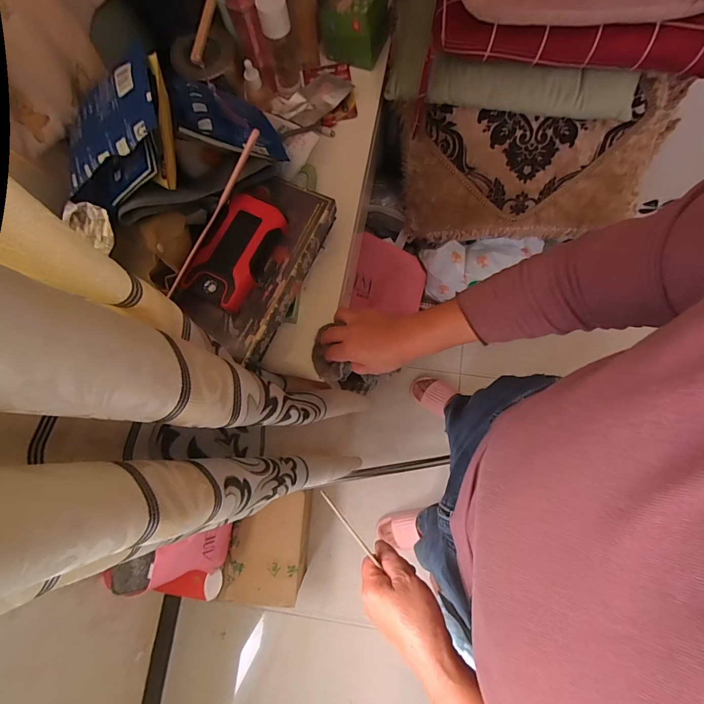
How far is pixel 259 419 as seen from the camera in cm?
38.6

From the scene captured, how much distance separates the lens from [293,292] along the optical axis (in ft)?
1.78

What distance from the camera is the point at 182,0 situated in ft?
1.86

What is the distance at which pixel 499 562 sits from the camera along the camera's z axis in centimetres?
19.8

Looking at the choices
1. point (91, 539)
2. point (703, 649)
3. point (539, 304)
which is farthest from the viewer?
point (539, 304)

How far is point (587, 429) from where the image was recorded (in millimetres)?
186

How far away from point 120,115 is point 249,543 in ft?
3.13

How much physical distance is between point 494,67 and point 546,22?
3.45 inches

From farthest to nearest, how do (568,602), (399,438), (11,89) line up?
1. (399,438)
2. (11,89)
3. (568,602)

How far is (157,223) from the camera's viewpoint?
0.48 metres

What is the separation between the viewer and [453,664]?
307mm

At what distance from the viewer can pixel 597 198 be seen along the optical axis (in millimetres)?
698

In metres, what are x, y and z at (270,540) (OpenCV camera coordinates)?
(-0.214, 0.496, 0.997)

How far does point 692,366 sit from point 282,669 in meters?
2.46

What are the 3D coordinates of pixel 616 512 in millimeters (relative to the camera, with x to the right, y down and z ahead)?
(113, 69, 162)

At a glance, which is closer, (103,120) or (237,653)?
(103,120)

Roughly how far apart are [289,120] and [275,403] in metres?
0.48

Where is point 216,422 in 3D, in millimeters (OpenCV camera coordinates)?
(-115, 60, 321)

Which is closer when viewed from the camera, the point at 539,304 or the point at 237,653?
the point at 539,304

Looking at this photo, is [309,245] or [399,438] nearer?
[309,245]

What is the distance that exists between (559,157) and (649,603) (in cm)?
71.9

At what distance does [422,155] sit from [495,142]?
132 millimetres

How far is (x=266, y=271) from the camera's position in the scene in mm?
515
